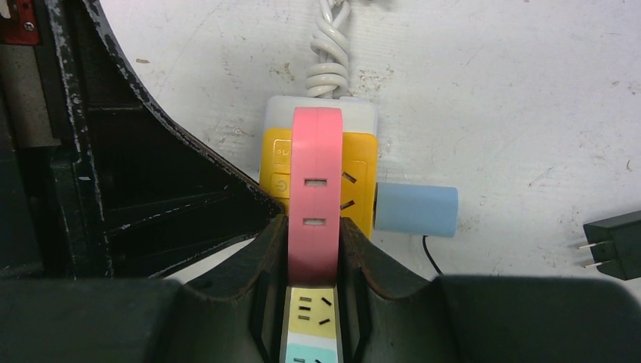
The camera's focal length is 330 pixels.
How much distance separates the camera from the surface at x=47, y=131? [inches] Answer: 3.7 inches
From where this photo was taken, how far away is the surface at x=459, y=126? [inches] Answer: 9.5 inches
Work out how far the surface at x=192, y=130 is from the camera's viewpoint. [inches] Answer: 10.6 inches
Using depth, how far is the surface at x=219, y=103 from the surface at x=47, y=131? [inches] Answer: 7.1 inches
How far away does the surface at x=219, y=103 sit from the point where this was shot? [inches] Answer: 10.5 inches
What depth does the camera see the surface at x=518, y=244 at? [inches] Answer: 9.2 inches
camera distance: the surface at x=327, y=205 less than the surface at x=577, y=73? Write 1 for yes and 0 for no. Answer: 1
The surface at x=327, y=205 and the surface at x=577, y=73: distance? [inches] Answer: 9.4 inches
